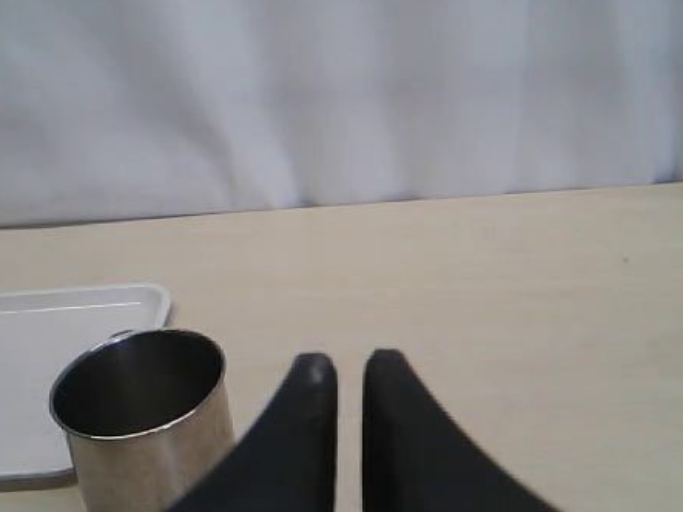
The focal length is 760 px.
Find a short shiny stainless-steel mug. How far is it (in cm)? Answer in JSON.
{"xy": [142, 406], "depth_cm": 40.9}
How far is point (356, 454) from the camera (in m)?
0.417
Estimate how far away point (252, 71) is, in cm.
66.6
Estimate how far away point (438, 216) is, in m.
0.678
